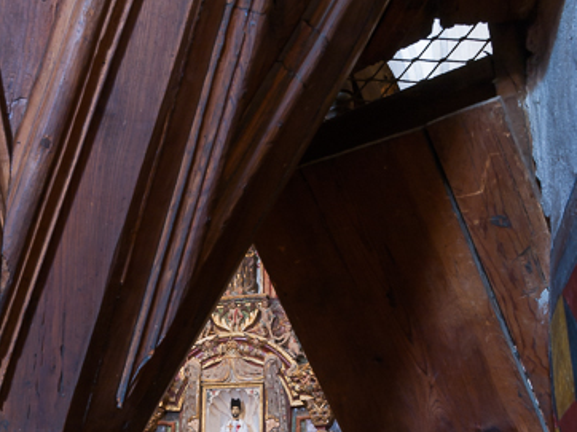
From the viewpoint of this photo, the wooden beam at 501,228 is 4.1 m away.
